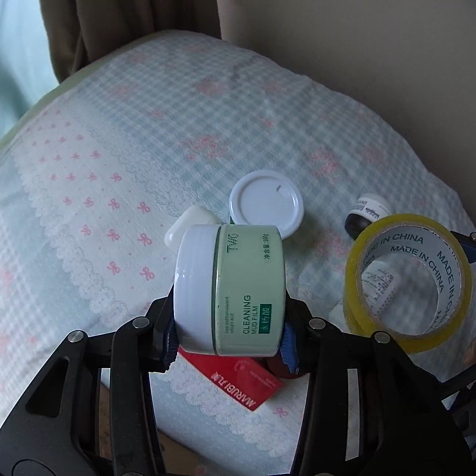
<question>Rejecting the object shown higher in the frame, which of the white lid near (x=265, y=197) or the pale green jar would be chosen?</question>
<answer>The pale green jar.</answer>
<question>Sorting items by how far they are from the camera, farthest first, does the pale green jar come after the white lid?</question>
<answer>Yes.</answer>
